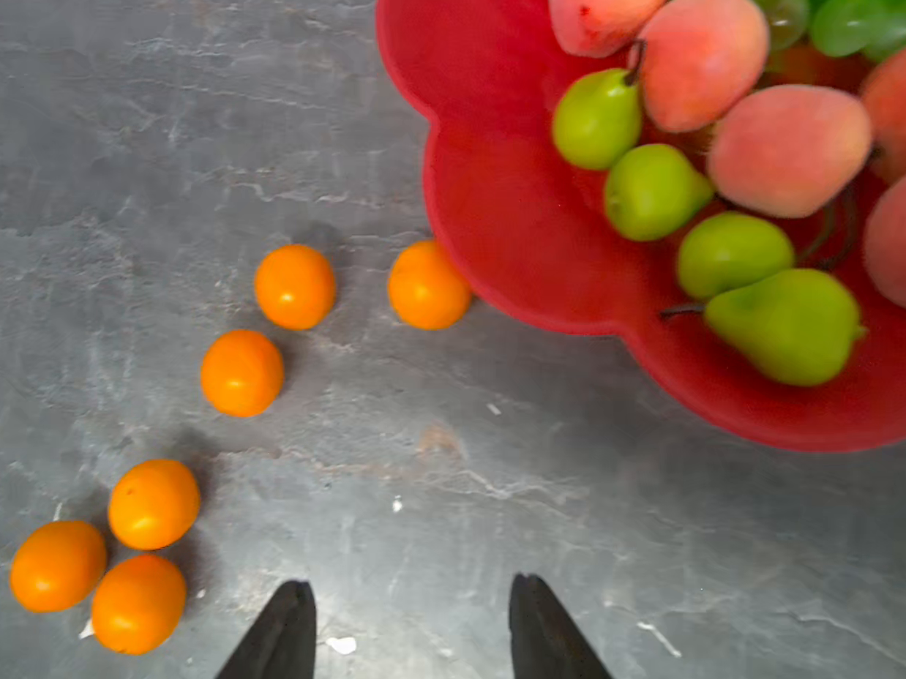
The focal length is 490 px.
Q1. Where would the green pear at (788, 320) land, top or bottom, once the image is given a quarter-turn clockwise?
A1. bottom

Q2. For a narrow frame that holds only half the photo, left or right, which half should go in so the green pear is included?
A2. right

